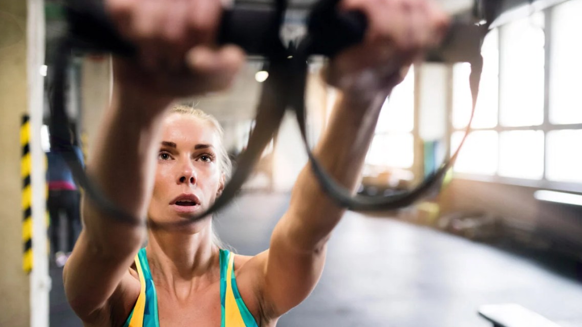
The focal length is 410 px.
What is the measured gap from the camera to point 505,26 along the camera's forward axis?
20.0 ft

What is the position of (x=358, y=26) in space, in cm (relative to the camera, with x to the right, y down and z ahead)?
(8, -16, 46)

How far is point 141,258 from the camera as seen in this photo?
117 centimetres

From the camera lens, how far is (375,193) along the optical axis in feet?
26.0

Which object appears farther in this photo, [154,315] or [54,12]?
[154,315]

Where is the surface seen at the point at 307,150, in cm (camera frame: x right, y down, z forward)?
(2, -2, 46)

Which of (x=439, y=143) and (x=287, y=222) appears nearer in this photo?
(x=287, y=222)

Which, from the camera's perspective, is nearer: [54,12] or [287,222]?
[54,12]

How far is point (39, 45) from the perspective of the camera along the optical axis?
7.19 feet

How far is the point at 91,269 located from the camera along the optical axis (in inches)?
27.6

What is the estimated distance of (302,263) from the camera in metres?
0.93

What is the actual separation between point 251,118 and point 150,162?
0.18m

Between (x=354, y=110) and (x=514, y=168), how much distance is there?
6.37 metres

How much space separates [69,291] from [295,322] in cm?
258

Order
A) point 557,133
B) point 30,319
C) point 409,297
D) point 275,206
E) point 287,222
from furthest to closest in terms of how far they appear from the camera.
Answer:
point 275,206
point 557,133
point 409,297
point 30,319
point 287,222

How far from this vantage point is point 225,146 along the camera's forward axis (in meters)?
1.45

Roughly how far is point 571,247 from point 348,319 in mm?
3380

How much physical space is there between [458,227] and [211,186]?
18.4 feet

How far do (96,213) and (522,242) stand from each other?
19.8 feet

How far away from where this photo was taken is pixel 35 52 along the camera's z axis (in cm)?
217

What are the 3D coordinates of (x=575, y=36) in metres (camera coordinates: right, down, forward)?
(3.53, -1.58, 5.04)

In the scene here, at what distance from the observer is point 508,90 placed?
6.14m

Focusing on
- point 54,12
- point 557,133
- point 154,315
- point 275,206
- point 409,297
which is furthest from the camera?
point 275,206
